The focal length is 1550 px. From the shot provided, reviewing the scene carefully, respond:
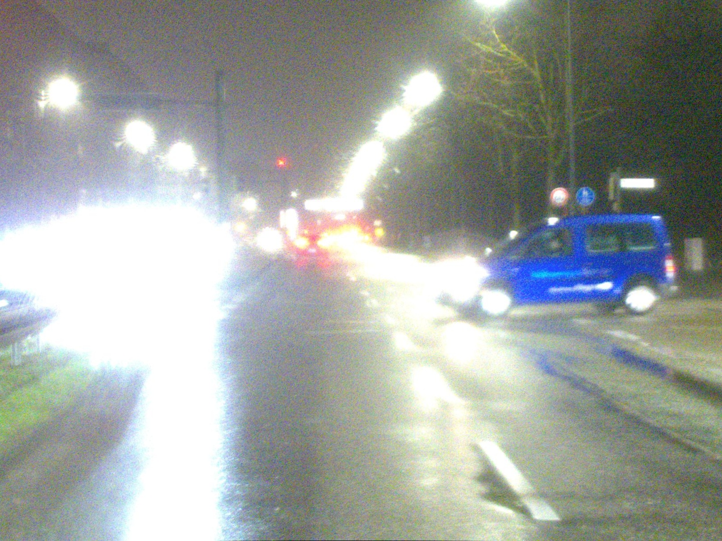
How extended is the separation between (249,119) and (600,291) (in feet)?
56.1

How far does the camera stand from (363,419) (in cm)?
1311

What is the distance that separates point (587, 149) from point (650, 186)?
6919 mm

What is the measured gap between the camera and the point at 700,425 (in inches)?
506

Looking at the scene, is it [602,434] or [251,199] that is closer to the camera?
[602,434]

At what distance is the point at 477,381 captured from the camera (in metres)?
16.3

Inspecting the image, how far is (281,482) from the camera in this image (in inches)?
385

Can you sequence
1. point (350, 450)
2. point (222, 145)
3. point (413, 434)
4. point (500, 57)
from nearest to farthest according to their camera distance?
point (350, 450) < point (413, 434) < point (222, 145) < point (500, 57)

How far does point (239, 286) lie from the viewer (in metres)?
42.2

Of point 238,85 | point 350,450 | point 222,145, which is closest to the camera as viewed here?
point 350,450

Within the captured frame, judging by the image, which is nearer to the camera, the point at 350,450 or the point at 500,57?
the point at 350,450

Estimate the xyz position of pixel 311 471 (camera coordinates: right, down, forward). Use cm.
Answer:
(-33, 133, 1031)

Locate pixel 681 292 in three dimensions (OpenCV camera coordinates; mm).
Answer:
(5703, 395, 27597)

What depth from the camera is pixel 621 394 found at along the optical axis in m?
15.1

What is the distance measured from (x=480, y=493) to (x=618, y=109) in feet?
156

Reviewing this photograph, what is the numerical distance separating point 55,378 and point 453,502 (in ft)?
19.3

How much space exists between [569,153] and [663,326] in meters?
28.9

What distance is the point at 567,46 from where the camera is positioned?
186 feet

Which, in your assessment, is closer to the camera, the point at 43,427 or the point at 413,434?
the point at 43,427

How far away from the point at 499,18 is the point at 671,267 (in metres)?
32.5

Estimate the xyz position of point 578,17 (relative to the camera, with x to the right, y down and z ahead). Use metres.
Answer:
(7.88, -9.12, 56.06)

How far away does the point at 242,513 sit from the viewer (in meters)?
8.68

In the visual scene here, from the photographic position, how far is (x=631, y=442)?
11.6 meters
